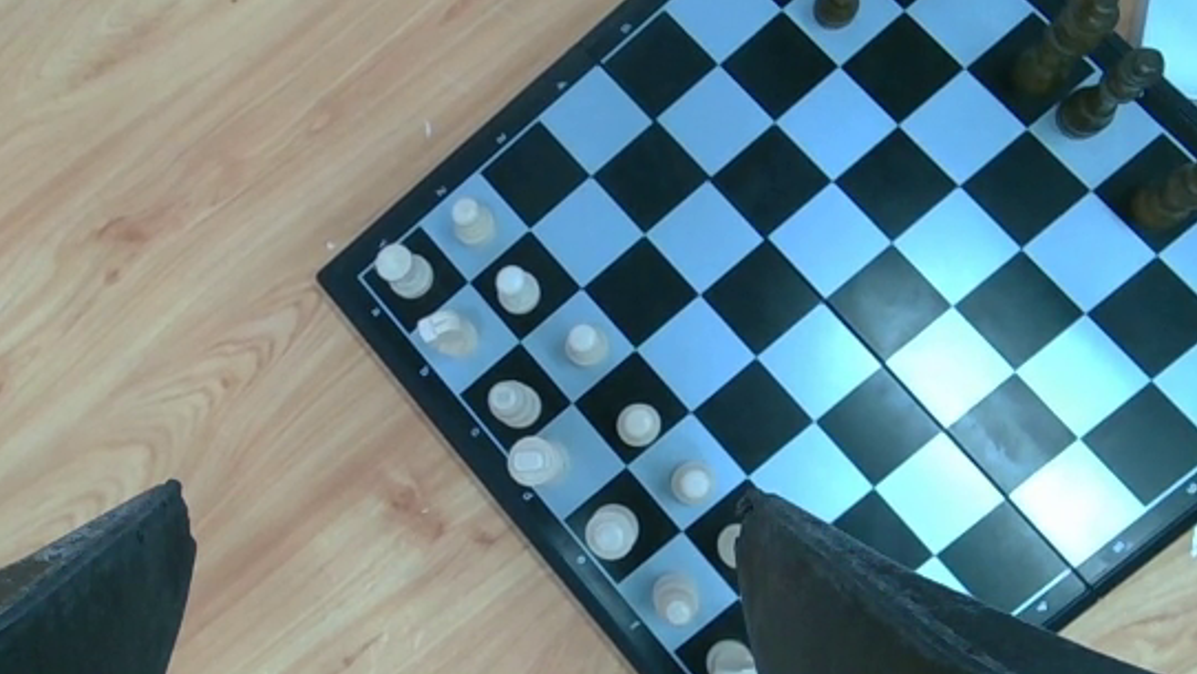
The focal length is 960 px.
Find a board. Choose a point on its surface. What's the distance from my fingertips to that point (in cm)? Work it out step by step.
Where the fingertips would meet: at (463, 510), depth: about 14.9 cm
Board: at (946, 356), depth: about 34.5 cm
Ahead = object depth - fingertip depth = 34.5 - 14.9 = 19.6 cm
Right of the fingertips: about 17.3 cm
Down from the fingertips: about -3.2 cm
Total distance = sqrt(ahead^2 + right^2 + down^2) = sqrt(19.6^2 + 17.3^2 + (-3.2)^2) = 26.3 cm
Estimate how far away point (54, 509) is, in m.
0.423
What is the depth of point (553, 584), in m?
0.381
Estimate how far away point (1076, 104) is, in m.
0.336
